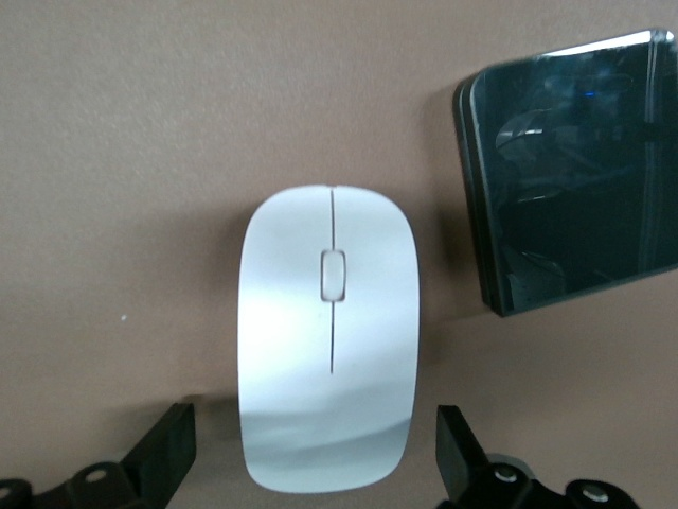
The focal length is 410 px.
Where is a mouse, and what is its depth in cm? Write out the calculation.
Position in the image: (326, 334)
Edge pixels: (237, 339), (418, 339)
Size in the image = 418 − 237 = 181 px
Real size ≈ 6.0 cm
Distance from the camera = focal length × real size ÷ size in the image = 410 × 6.0 ÷ 181 = 13.6 cm
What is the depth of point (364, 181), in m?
0.144
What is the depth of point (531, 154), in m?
0.135
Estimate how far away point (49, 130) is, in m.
0.128
